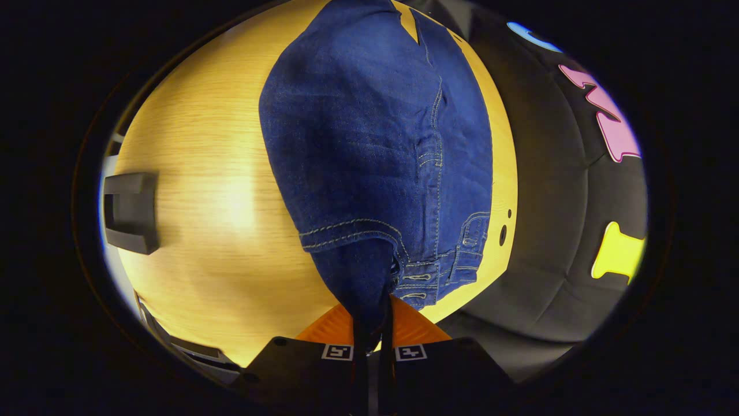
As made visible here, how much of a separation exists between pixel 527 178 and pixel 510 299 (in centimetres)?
41.5

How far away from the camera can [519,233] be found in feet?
1.305

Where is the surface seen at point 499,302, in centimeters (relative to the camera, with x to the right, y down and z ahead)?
(41.8, 33.1, 42.6)

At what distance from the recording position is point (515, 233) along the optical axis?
41.2 centimetres

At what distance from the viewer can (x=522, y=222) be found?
1.288ft

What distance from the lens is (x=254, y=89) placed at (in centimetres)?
9.1

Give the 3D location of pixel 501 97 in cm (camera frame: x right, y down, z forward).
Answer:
(44.1, -44.1, 38.5)

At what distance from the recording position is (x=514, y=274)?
0.400 m

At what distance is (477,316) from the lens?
18.80 inches

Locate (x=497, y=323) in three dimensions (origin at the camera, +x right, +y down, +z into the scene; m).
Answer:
(0.426, 0.422, 0.404)

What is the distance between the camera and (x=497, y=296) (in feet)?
1.433

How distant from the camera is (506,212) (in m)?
0.358

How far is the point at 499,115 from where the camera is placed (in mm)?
354

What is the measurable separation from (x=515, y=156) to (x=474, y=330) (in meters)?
0.648
